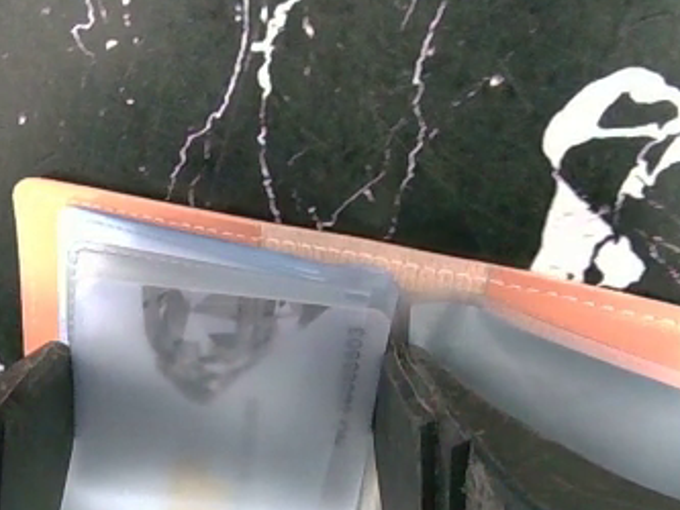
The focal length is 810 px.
**i need the depth for the card near (209, 443)
1) 25.9 centimeters
2) 14.7 centimeters**
2

**i need the depth for the point at (629, 500)
1) 14.5 centimeters
2) 4.0 centimeters
3) 7.6 centimeters
4) 2.1 centimeters**
3

**i need the depth for the point at (237, 427)
1) 14.6 centimeters
2) 8.3 centimeters**
1

**i need the depth for the point at (580, 47)
1) 6.3 centimeters
2) 12.6 centimeters**
2

**i need the depth for the point at (674, 176)
1) 12.8 centimeters
2) 49.2 centimeters
3) 25.1 centimeters**
1

**i need the depth for the point at (560, 62)
1) 12.8 centimeters
2) 42.0 centimeters
3) 76.1 centimeters
4) 23.2 centimeters**
1

